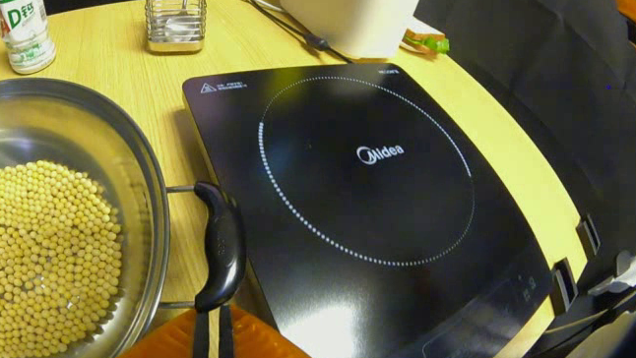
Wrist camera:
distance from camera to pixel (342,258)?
0.184 m.
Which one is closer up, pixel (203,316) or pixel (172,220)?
Pixel (203,316).
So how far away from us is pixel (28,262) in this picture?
0.136 m.
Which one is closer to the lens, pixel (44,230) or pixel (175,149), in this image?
Pixel (44,230).
